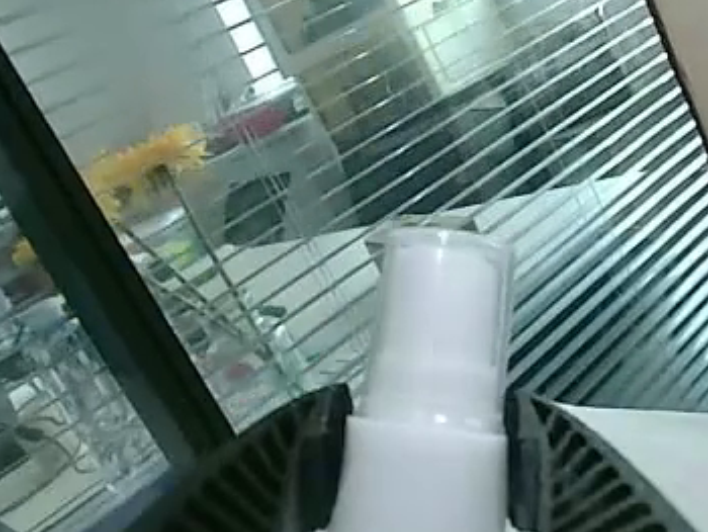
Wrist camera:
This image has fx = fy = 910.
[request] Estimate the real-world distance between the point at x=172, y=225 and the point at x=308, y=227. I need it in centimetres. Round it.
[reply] 12 centimetres
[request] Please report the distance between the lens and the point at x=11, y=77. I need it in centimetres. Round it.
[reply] 66 centimetres
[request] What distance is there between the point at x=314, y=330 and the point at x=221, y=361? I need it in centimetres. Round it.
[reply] 9 centimetres
